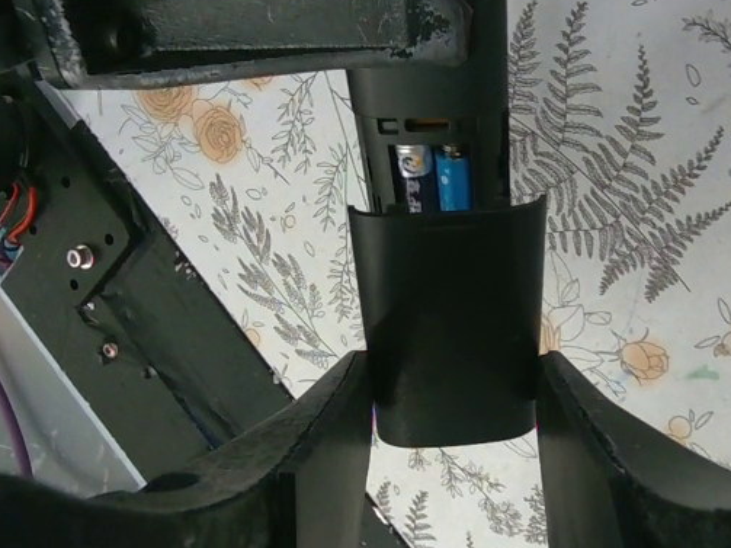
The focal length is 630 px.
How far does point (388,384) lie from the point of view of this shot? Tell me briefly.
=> Point (388,384) is at a depth of 5.5 inches.
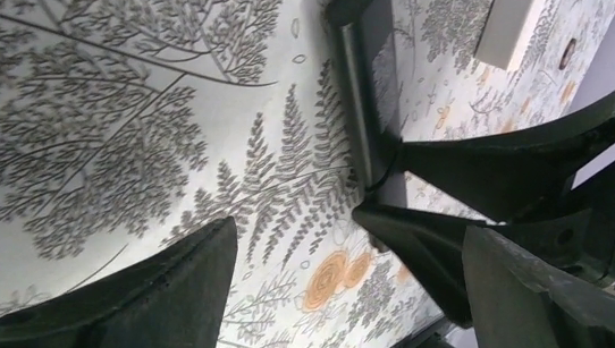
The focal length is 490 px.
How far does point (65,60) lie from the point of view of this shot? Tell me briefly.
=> Point (65,60) is at a depth of 4.5 inches.
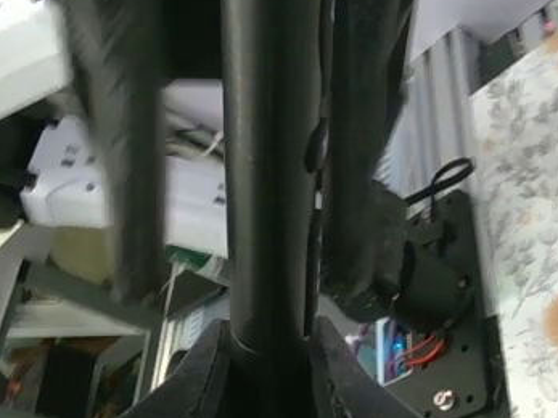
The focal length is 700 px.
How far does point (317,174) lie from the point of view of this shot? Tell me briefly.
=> Point (317,174) is at a depth of 4.1 inches.
